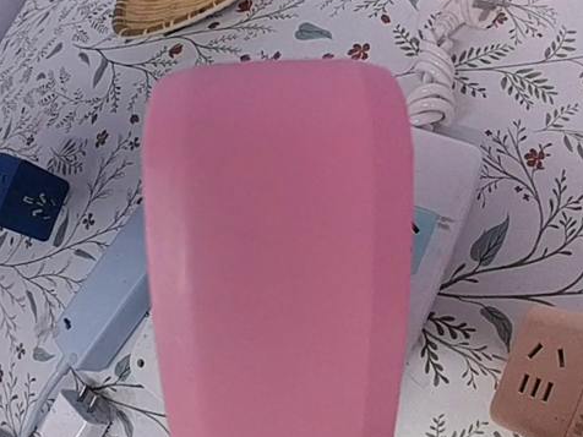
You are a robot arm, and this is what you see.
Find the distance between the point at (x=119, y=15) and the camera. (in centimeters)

34.9 cm

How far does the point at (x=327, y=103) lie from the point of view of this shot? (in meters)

0.044 m

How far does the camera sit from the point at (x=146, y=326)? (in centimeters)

25.3 cm

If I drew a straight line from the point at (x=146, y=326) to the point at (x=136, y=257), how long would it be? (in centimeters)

4.5 cm

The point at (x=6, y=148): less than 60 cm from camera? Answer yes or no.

Yes

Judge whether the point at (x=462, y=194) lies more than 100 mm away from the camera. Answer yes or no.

Yes

